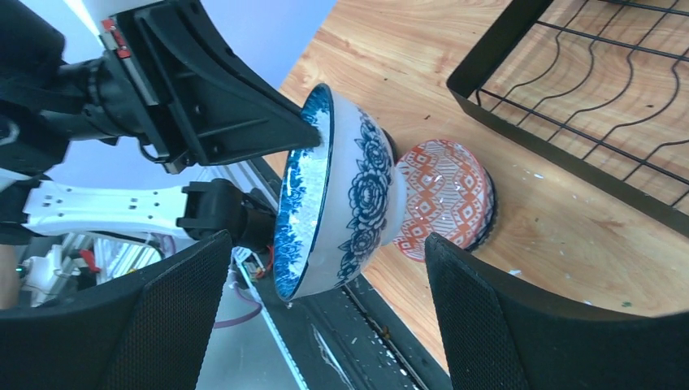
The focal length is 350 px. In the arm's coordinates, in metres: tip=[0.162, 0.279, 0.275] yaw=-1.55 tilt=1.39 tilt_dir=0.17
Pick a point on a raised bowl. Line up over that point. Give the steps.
Raised bowl: pixel (353, 195)
Where the gripper would land: (327, 238)
Gap right in the picture ≈ 0.016 m
Gap up in the picture ≈ 0.014 m
Picture right, in the arm's axes = (cos(yaw), sin(yaw)) = (cos(-1.55), sin(-1.55)) = (0.021, -1.000)
Picture up, in the arm's axes = (-sin(yaw), cos(yaw)) = (1.000, 0.021)
Move = gap right * picture right + gap up * picture up = 0.016 * (0.021, -1.000) + 0.014 * (1.000, 0.021) = (0.014, -0.016) m
Goal = tip + move = (0.162, 0.279) + (0.014, -0.016) = (0.176, 0.263) m
Distance to move = sqrt(0.014^2 + (-0.016)^2) = 0.021 m
Lined up already (within 0.02 m)? 0.021 >= 0.02, so no
